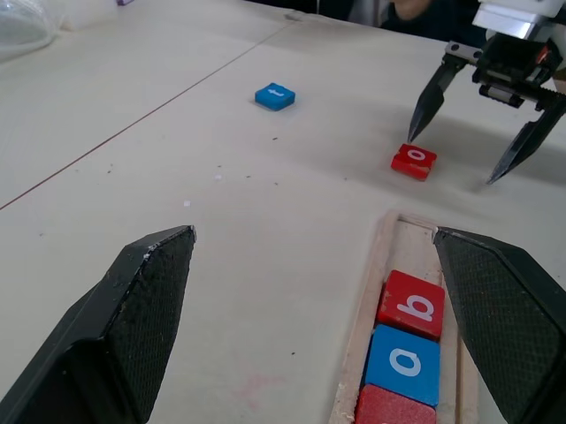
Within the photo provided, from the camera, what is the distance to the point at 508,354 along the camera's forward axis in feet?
0.23

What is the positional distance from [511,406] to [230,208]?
19.1cm

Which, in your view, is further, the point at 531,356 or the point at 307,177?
the point at 307,177

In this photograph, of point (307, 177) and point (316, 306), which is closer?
point (316, 306)

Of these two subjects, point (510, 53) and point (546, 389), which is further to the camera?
point (510, 53)

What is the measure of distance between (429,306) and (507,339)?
0.12m

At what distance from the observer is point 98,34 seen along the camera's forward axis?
454 millimetres

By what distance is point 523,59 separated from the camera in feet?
0.77

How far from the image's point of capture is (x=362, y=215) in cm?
24.3

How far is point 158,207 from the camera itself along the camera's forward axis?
231 mm

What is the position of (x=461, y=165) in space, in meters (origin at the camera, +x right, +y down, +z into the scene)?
(0.158, -0.043, 0.300)

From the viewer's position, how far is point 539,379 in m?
0.06

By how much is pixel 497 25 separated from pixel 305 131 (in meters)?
0.16

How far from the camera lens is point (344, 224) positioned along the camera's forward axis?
0.23 meters

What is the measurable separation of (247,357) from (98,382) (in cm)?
11.4

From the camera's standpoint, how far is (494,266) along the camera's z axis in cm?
7.4

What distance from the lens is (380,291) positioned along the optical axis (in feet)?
0.63

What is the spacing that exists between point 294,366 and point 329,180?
0.482 feet

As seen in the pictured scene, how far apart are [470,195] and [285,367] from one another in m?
0.20

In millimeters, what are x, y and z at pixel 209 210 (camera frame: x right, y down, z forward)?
(-47, -3, 233)

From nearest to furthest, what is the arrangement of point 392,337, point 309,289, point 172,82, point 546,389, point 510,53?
point 546,389
point 392,337
point 309,289
point 510,53
point 172,82

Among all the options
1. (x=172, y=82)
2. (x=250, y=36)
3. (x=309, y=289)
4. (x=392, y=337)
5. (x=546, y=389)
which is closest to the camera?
(x=546, y=389)

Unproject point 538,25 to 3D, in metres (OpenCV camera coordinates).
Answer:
(0.159, -0.116, 0.209)
